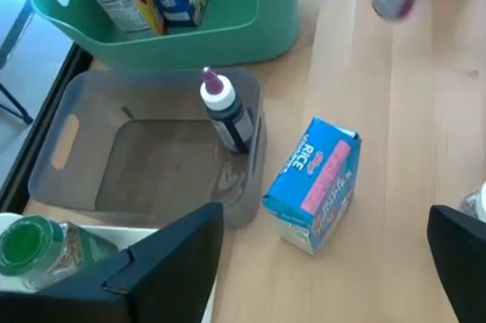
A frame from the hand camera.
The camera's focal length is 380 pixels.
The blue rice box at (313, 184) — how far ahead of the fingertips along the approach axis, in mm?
128 mm
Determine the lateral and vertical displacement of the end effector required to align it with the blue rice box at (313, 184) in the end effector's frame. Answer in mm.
right: 5 mm / down: 46 mm
